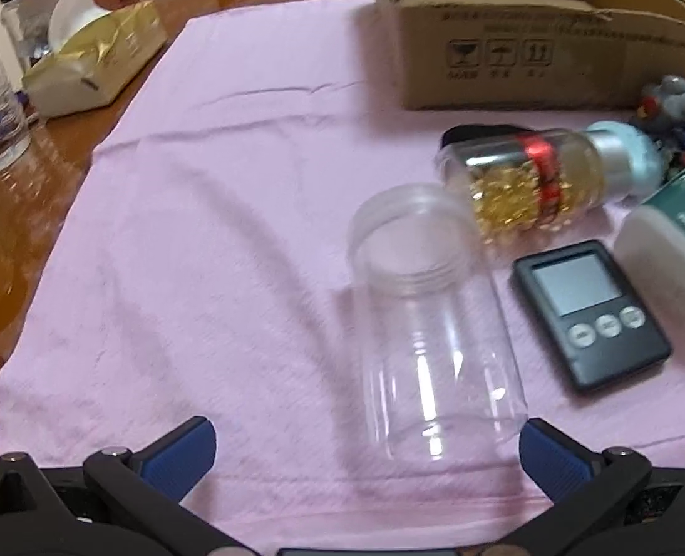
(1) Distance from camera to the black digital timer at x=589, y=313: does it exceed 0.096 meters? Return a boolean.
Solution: True
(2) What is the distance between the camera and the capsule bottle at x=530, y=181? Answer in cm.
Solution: 18.5 centimeters
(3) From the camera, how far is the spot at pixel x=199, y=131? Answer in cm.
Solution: 29.9 centimeters
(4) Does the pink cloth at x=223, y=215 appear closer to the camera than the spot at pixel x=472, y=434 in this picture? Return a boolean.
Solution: False
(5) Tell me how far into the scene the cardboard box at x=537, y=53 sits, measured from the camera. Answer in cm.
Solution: 24.7 centimeters
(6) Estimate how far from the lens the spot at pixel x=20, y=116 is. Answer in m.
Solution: 0.332 meters
